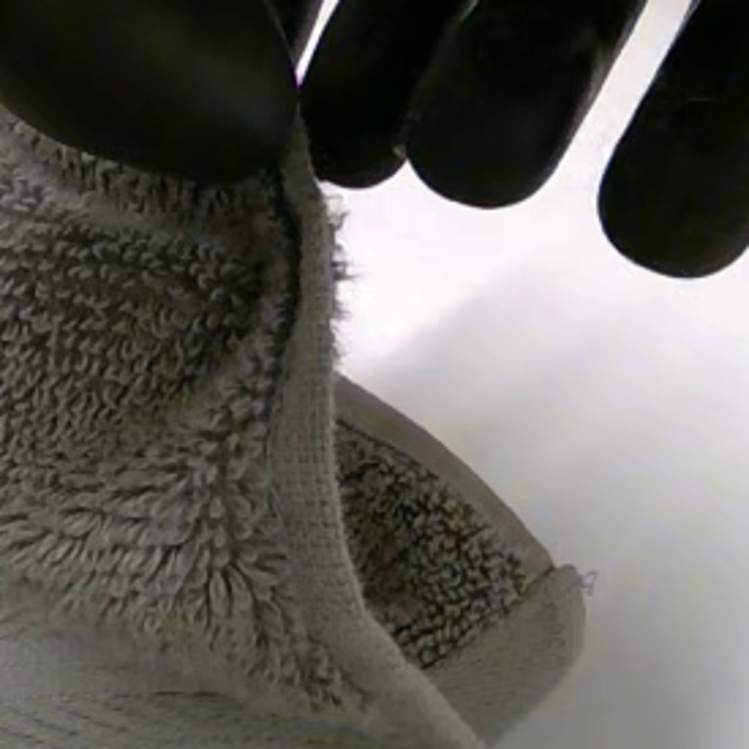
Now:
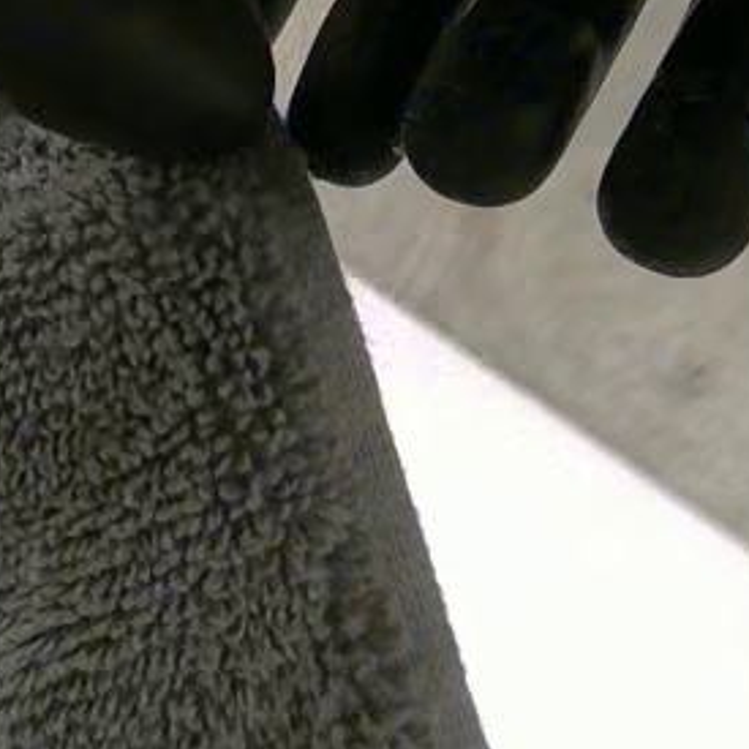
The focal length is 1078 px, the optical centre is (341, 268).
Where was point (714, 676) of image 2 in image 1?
out of view
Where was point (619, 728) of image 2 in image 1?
out of view
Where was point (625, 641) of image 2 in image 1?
out of view
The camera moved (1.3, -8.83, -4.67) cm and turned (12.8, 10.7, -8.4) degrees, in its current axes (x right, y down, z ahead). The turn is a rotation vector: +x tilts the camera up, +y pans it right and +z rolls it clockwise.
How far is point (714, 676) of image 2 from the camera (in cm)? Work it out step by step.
Match in image 1: out of view, so can't triangulate
Estimated depth ~ 50.6 cm
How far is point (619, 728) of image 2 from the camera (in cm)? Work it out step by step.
Match in image 1: out of view, so can't triangulate
Estimated depth ~ 43.1 cm
